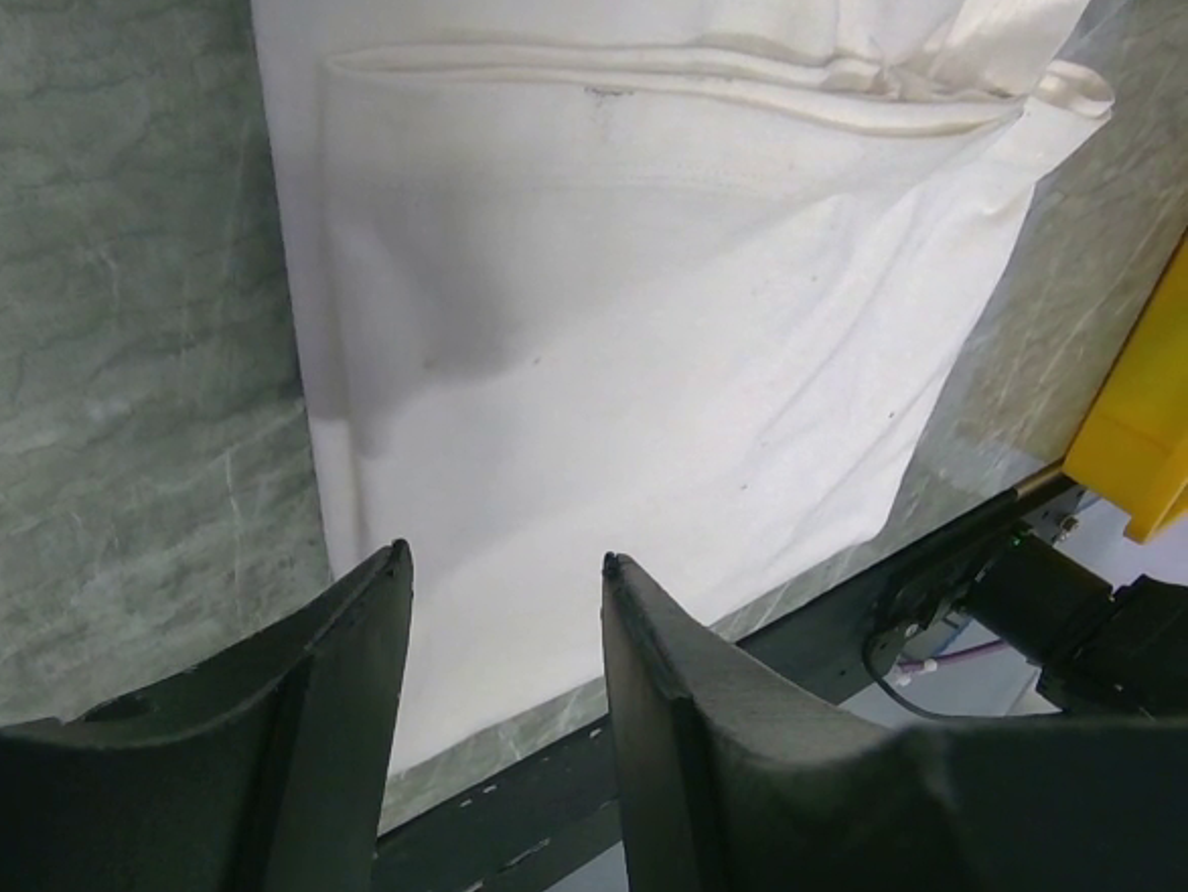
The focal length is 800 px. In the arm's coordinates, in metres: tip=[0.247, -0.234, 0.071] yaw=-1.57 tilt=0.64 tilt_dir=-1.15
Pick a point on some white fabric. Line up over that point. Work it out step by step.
White fabric: pixel (649, 254)
Going straight down, the gripper lands at: (369, 419)
Gap right in the image ~ 0.077 m
Gap up in the image ~ 0.028 m
Image right, in the arm's axes = (cos(yaw), sin(yaw)) = (cos(-1.57), sin(-1.57)) = (0.001, -1.000)
Image up, in the arm's axes = (-sin(yaw), cos(yaw)) = (1.000, 0.001)
Move = gap right * image right + gap up * image up = 0.077 * (0.001, -1.000) + 0.028 * (1.000, 0.001) = (0.028, -0.077) m
New position = tip + move = (0.247, -0.234) + (0.028, -0.077) = (0.275, -0.311) m
Length of the move = sqrt(0.028**2 + (-0.077)**2) = 0.082 m
Lined up before moving (within 0.02 m)? 0.082 >= 0.02, so no
